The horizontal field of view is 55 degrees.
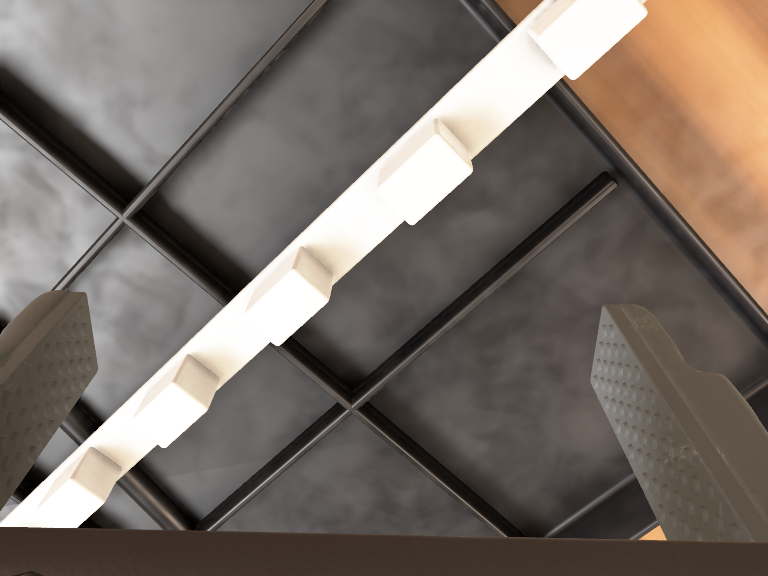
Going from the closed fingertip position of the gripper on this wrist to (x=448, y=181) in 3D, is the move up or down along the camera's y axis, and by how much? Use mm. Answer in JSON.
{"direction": "up", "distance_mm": 54}

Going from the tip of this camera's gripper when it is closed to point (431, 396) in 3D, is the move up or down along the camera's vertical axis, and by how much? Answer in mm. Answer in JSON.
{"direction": "down", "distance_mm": 50}

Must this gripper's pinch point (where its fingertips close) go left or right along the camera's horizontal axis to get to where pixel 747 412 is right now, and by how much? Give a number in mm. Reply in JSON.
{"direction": "right", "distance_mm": 68}

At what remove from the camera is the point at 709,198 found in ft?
1.23

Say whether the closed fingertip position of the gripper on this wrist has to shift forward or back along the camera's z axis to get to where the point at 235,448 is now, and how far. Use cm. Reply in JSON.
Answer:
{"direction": "forward", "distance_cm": 26.6}

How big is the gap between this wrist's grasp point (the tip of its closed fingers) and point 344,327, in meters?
0.23

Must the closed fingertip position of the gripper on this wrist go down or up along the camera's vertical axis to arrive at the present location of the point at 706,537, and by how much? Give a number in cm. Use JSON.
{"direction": "down", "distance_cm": 2.5}

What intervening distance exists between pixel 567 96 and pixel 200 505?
1.033 ft

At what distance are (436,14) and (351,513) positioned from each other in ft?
0.95

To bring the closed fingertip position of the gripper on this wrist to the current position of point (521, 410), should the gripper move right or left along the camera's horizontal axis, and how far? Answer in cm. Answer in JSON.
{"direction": "right", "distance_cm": 8.7}

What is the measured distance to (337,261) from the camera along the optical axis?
0.34 meters

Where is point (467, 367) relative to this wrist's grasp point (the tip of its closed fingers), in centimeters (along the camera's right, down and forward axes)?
(5.5, 3.3, 24.4)

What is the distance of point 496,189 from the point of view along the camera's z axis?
36.7cm

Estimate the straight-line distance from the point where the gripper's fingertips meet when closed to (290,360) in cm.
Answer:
22.7

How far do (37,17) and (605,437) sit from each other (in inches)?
14.42

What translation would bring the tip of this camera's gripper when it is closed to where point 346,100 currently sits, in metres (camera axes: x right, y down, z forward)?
(-0.009, -0.100, 0.186)

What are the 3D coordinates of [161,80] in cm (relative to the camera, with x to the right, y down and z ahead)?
(-10.4, -9.7, 34.5)

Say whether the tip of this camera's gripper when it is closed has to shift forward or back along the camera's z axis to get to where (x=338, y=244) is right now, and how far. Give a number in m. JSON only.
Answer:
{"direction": "forward", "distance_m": 0.174}

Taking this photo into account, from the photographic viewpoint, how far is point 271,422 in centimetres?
42.2

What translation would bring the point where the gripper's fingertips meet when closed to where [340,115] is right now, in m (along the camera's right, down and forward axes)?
(-0.012, -0.093, 0.188)
